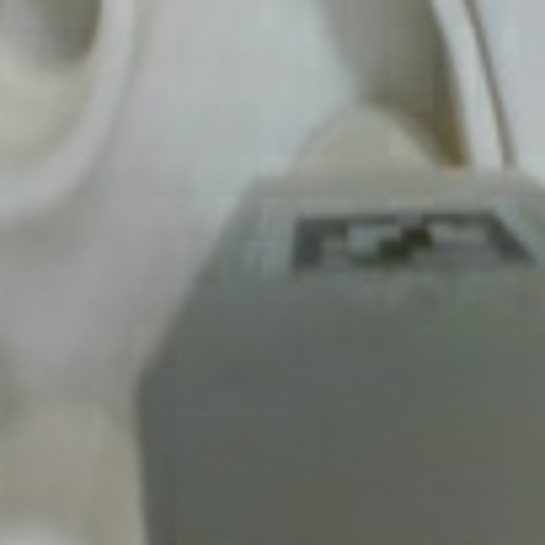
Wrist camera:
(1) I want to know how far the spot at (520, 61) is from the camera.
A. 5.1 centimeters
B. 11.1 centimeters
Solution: B.
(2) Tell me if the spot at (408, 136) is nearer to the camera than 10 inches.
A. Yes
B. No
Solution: A.
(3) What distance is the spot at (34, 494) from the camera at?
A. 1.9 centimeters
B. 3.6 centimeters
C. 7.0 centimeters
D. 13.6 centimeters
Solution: D.
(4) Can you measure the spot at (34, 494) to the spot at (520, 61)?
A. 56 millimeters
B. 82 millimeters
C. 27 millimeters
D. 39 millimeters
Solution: B.
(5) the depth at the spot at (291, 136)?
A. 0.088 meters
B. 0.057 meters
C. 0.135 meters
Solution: C.
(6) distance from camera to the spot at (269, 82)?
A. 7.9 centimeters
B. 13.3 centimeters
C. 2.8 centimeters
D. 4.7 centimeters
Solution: B.
